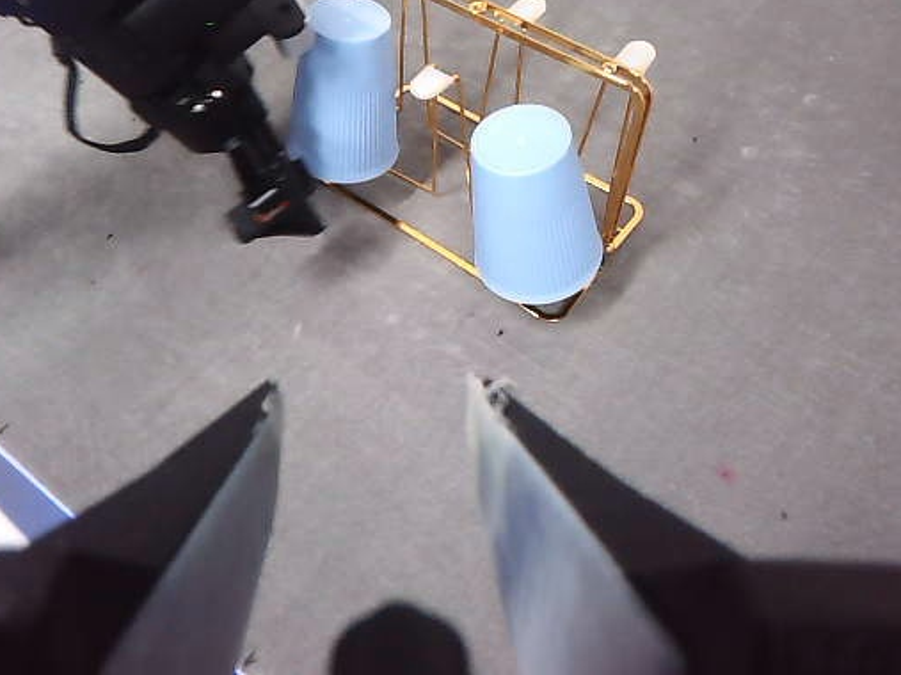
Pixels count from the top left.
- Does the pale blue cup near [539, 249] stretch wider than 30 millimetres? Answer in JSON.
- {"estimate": true}
